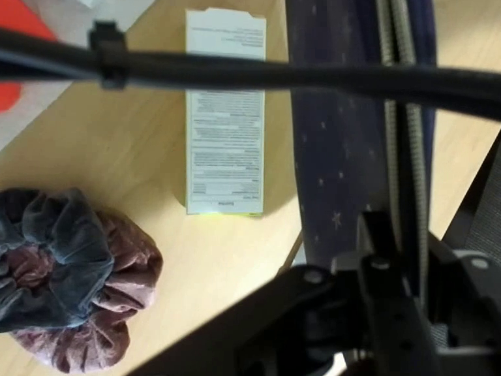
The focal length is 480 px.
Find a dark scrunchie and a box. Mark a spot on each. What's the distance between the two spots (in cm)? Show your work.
Dark scrunchie: at (77, 278), depth ≈ 30.1 cm
Box: at (226, 147), depth ≈ 32.0 cm
Offset in the image plane ≈ 12.3 cm
Depth offset = 32.0 - 30.1 = 1.9 cm
Distance = √(offset in the image plane² + depth offset²) = √(12.3² + 1.9²) = 12.4 cm
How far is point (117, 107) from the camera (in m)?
0.328
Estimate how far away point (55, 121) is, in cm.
31.8
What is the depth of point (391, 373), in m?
0.080
